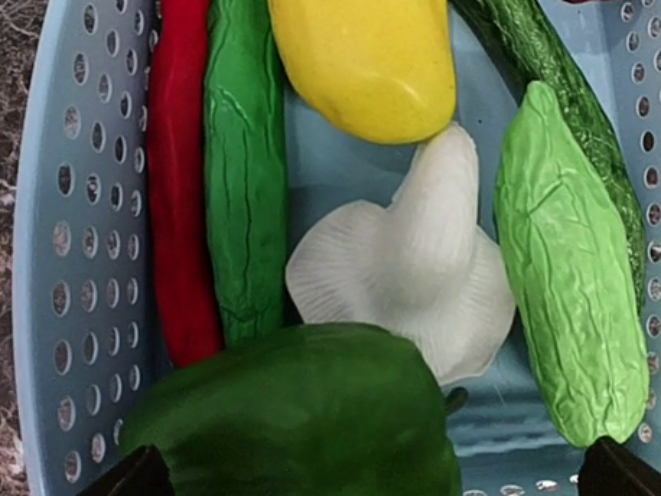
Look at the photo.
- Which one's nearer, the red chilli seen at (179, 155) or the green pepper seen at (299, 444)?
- Pretty sure it's the green pepper.
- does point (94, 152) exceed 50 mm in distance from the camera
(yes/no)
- yes
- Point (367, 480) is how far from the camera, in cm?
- Close to 10.4 cm.
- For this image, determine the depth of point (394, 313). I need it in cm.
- I'd estimate 16.0 cm.
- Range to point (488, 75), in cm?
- The depth is 18.6 cm.
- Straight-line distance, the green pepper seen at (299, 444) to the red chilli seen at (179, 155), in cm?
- roughly 10.2 cm
